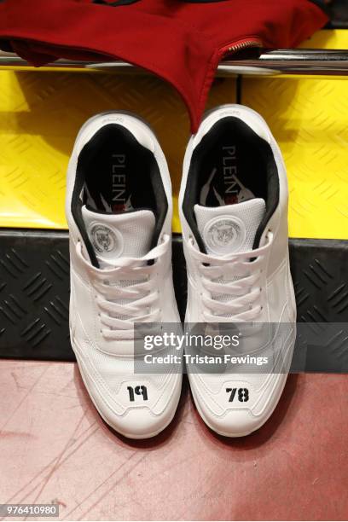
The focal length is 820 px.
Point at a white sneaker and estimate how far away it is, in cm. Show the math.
Pixel: (239, 261)
Edges: (231, 105), (246, 432)
Size in the image = sqrt((246 - 231)^2 + (432 - 105)^2) = 327 px
Physical size: about 29.5 cm
Distance from the camera = focal length * physical size / size in the image = 820 * 29.5 / 327 = 74.0 cm
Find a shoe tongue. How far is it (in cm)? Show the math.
Pixel: (118, 234)
Edges: (87, 233), (153, 234)
Size in the image = sqrt((153 - 87)^2 + (234 - 233)^2) = 66 px
Physical size: about 5.8 cm
Distance from the camera = focal length * physical size / size in the image = 820 * 5.8 / 66 = 72.1 cm
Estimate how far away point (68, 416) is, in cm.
76.5
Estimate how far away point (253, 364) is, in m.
0.74
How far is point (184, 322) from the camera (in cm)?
77.1
